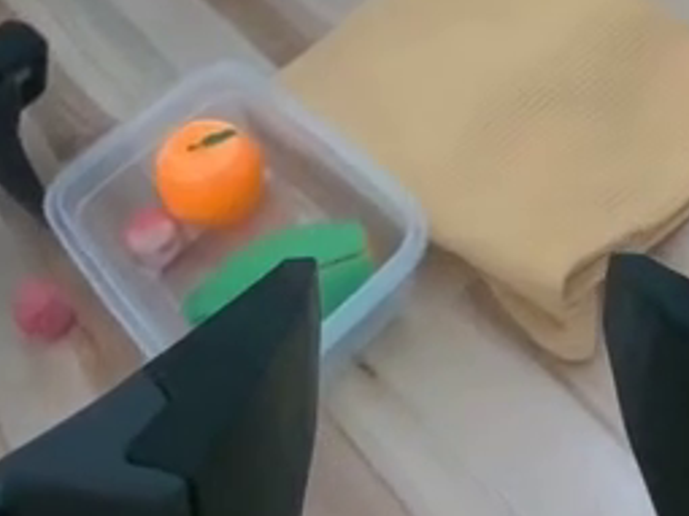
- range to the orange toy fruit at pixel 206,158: 42 cm
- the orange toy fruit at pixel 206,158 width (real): 5 cm
